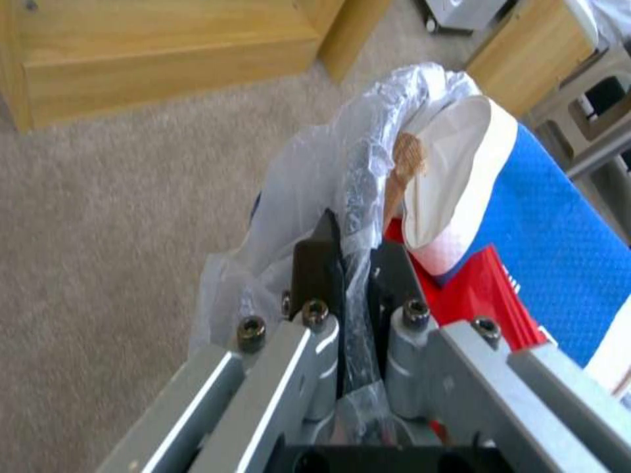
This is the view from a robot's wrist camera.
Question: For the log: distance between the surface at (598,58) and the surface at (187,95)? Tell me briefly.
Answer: Roughly 207.4 cm.

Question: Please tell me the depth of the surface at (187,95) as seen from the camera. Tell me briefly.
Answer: Around 60.5 cm.

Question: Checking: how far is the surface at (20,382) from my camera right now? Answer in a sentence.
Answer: The surface at (20,382) sits about 35.5 cm away.

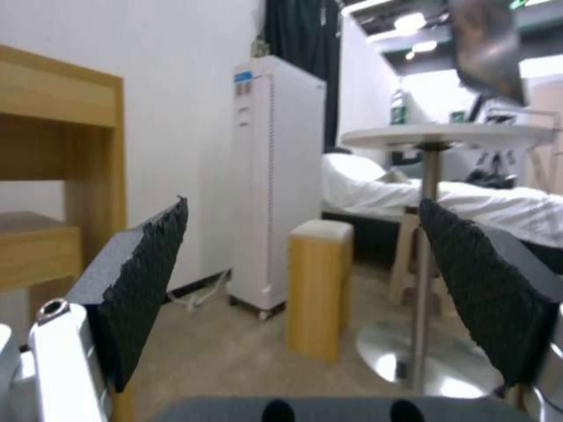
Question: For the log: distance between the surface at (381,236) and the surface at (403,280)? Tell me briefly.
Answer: Roughly 61.7 cm.

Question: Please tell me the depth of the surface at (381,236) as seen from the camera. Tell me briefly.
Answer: Around 237.4 cm.

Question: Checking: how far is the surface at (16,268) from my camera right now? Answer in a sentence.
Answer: The surface at (16,268) sits about 65.1 cm away.

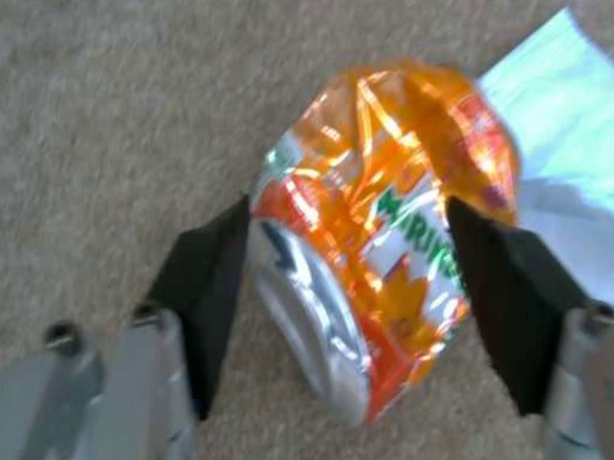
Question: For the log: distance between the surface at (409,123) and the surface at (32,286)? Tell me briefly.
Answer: Roughly 18.3 cm.

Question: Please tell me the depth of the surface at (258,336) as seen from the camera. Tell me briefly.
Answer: Around 18.2 cm.

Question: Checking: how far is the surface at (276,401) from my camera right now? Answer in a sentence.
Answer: The surface at (276,401) sits about 17.7 cm away.

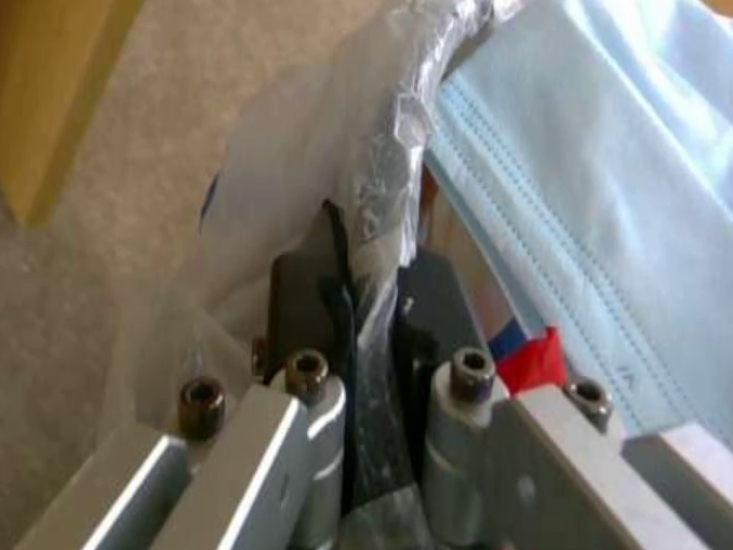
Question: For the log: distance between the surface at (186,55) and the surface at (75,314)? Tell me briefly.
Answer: Roughly 26.7 cm.

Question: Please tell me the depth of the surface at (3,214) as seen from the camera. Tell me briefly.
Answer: Around 37.5 cm.

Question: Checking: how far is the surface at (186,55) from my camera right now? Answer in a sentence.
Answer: The surface at (186,55) sits about 56.0 cm away.

